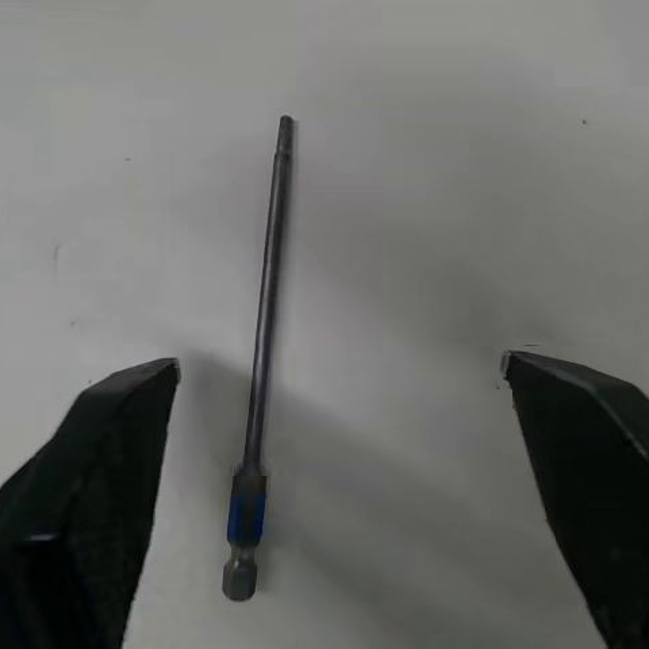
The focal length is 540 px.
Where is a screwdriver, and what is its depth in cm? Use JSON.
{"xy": [249, 479], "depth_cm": 10.5}
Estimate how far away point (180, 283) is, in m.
0.114
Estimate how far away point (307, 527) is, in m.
0.107
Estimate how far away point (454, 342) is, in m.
0.110
